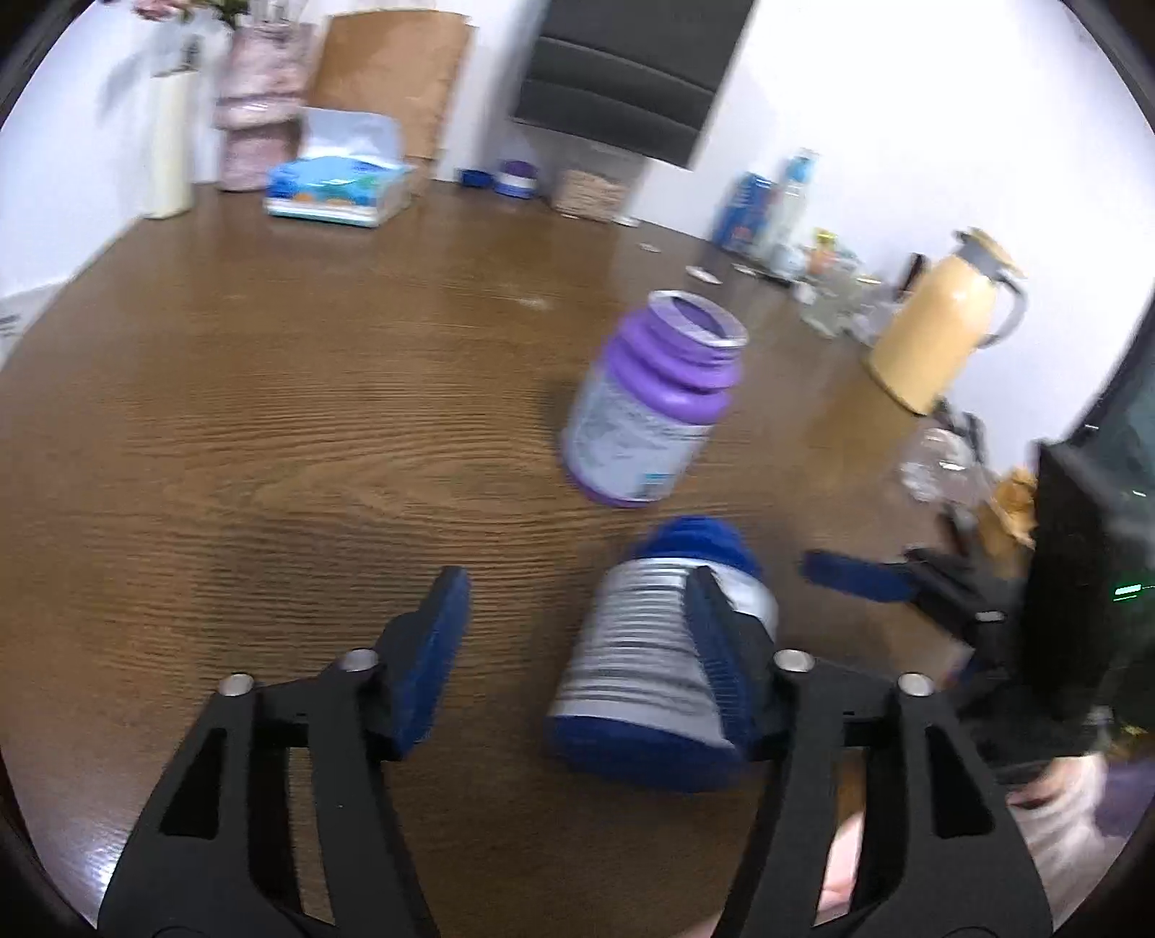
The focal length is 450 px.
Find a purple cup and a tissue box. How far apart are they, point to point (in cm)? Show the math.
Purple cup: pixel (649, 405), depth: about 18.9 cm
Tissue box: pixel (332, 181), depth: about 32.7 cm
Gap in the image plane: about 37.2 cm
Depth gap = 32.7 - 18.9 = 13.8 cm
Distance = sqrt(gap in the image plane^2 + depth gap^2) = sqrt(37.2^2 + 13.8^2) = 39.7 cm
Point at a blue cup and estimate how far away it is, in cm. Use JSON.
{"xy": [663, 650], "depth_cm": 12.7}
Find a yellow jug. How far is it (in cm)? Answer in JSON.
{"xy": [938, 332], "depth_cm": 46.1}
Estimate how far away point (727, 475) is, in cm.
29.7
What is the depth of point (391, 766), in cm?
12.6
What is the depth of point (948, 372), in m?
0.486
